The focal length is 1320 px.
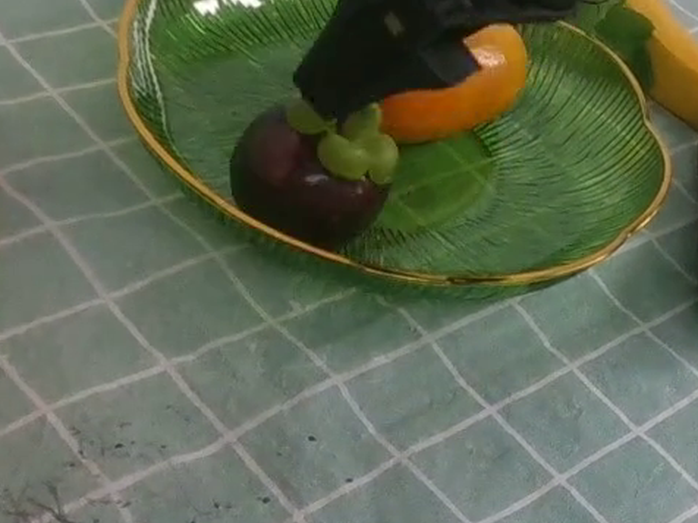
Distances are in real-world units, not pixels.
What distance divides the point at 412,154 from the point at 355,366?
127 millimetres

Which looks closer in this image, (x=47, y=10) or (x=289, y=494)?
(x=289, y=494)

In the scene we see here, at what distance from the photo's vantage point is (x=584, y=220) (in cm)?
57.8

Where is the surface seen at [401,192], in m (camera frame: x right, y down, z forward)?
(0.023, -0.030, 0.579)

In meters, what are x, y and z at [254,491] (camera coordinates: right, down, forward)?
(-0.032, 0.079, 0.460)

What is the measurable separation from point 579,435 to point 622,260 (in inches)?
4.49

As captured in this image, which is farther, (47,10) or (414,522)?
(47,10)

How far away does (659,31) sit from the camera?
2.216 ft

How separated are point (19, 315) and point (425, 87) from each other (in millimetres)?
168

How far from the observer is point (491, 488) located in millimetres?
478

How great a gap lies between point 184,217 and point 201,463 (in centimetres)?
12.4

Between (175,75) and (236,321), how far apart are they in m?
0.142

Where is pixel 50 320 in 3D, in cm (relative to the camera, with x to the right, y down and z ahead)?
(-10.7, 2.1, 49.9)

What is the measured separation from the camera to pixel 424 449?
486mm

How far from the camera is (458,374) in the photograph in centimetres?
51.7

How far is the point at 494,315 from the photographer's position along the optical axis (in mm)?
545

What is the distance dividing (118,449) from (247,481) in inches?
1.75

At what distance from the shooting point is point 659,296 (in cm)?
57.6

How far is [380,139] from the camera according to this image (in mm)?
524

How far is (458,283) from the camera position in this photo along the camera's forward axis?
516 millimetres
